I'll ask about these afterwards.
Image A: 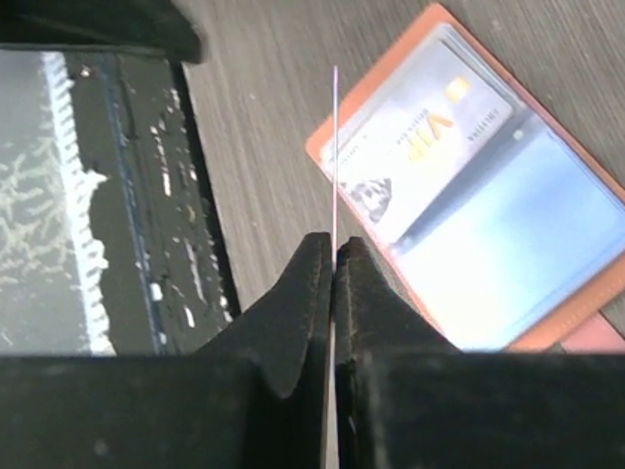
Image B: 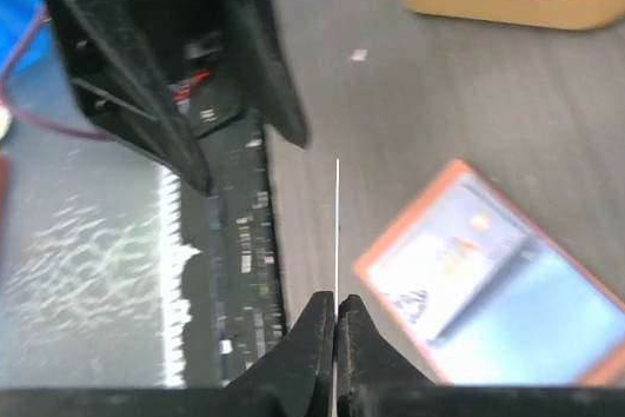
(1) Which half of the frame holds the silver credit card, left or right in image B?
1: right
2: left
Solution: 1
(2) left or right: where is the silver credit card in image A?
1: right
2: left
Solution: 1
